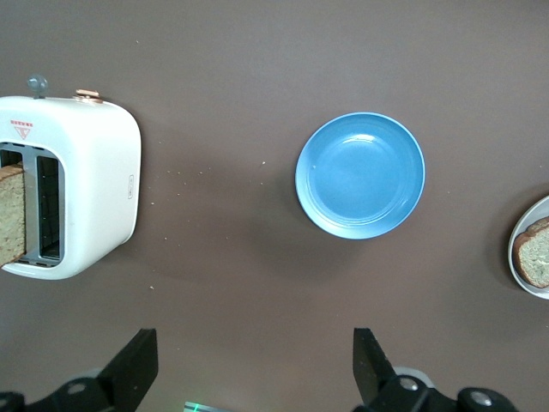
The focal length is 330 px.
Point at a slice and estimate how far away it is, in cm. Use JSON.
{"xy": [12, 186], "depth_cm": 37.2}
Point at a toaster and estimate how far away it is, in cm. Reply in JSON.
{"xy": [77, 145], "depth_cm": 37.4}
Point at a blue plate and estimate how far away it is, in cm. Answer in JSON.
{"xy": [361, 165], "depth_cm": 52.7}
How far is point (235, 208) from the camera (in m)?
0.56
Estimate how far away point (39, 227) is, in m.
0.40
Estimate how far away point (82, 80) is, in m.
0.51
